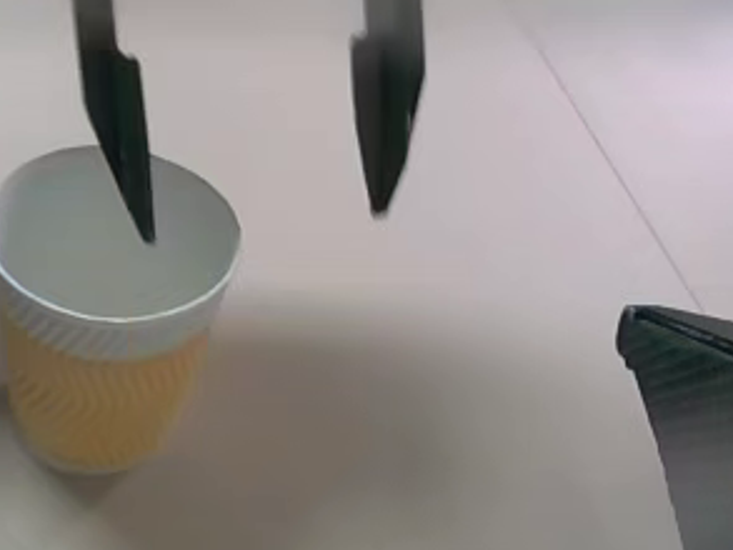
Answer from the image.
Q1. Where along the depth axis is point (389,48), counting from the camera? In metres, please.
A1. Approx. 0.251 m.

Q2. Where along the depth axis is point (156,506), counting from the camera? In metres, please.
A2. Approx. 0.298 m.

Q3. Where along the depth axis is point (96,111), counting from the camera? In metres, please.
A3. Approx. 0.242 m.

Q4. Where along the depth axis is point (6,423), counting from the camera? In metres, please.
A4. Approx. 0.305 m.

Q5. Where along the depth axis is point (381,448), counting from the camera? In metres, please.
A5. Approx. 0.338 m.

